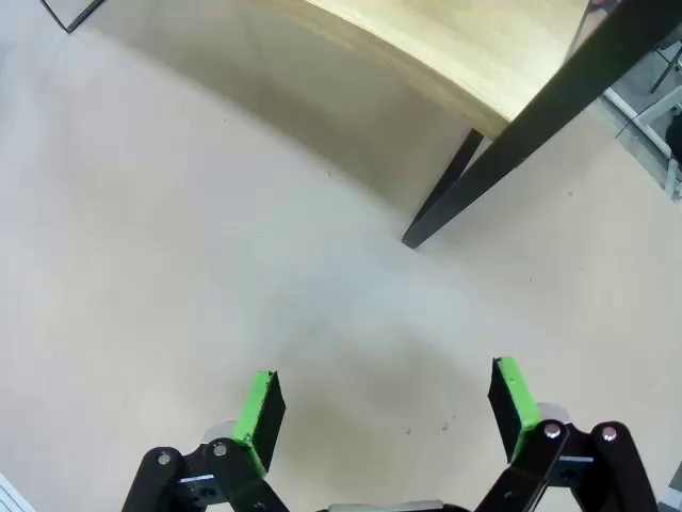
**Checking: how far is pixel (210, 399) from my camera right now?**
Roughly 25.4 cm from the viewpoint.

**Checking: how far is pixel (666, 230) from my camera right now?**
Roughly 27.3 cm from the viewpoint.

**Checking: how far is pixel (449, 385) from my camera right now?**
Roughly 25.3 cm from the viewpoint.

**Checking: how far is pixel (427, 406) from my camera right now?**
Roughly 25.2 cm from the viewpoint.

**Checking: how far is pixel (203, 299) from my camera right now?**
Roughly 26.2 cm from the viewpoint.

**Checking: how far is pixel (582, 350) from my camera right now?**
Roughly 25.6 cm from the viewpoint.

